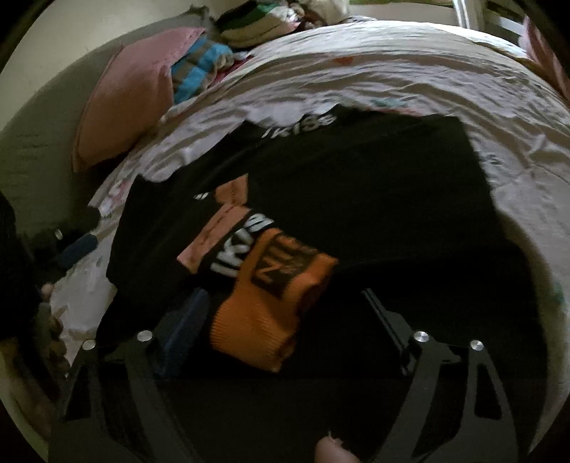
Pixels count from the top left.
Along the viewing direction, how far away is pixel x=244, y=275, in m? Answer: 0.137 m
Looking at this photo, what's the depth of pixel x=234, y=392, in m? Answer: 0.108 m
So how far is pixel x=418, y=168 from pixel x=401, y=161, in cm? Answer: 1.8 cm
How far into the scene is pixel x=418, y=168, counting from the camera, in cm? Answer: 15.0 cm
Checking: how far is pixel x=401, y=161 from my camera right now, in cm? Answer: 16.2 cm
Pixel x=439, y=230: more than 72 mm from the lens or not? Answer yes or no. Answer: yes
